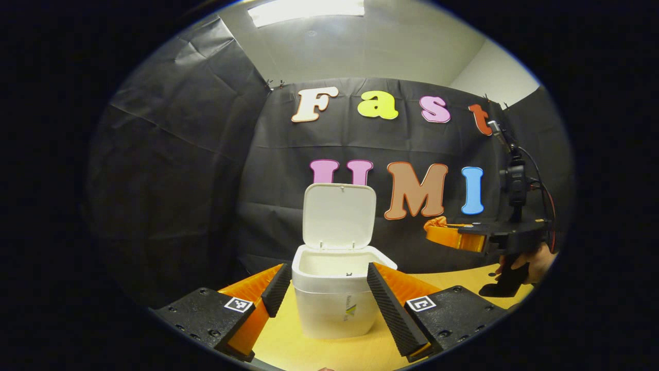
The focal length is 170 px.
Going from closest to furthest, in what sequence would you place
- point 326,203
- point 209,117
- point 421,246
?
point 326,203, point 209,117, point 421,246

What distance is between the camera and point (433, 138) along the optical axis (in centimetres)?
70.4

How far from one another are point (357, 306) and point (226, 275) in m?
0.751

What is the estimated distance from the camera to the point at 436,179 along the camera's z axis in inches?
27.17

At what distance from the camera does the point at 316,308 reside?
24.1cm

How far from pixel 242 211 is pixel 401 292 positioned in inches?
35.79

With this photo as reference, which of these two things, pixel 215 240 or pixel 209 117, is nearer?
pixel 209 117

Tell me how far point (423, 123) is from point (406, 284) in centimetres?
91.8

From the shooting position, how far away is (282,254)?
0.809 metres

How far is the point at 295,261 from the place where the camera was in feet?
0.987

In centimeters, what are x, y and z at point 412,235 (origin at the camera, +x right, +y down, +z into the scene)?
(41.4, 27.3, 70.6)

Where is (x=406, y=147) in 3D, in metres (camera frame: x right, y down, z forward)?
(0.393, -0.229, 0.740)

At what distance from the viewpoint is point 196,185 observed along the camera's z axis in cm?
46.8

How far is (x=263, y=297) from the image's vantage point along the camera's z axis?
0.077 meters

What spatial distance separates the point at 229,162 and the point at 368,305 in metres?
0.827

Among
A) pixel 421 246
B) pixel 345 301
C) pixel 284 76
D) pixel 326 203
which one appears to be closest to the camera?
pixel 345 301

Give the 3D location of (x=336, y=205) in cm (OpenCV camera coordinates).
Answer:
(1.8, 5.3, 41.1)

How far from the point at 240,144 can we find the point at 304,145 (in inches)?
13.95

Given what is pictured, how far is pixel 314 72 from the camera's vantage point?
141.4cm

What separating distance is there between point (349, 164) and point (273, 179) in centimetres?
41.6

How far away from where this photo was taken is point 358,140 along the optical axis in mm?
795

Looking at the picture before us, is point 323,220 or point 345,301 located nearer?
point 345,301
